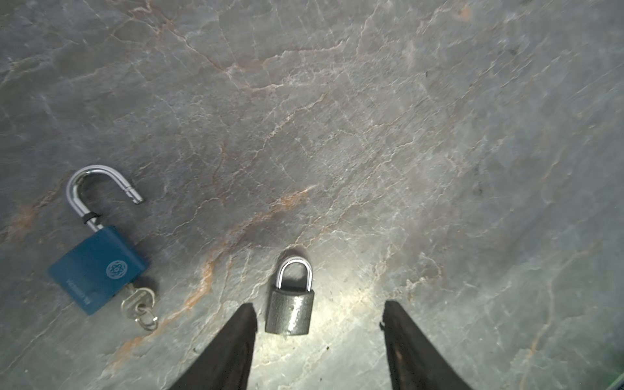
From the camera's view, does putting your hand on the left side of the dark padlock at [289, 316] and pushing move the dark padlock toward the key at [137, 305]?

no

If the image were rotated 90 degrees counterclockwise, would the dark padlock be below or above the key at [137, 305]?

above

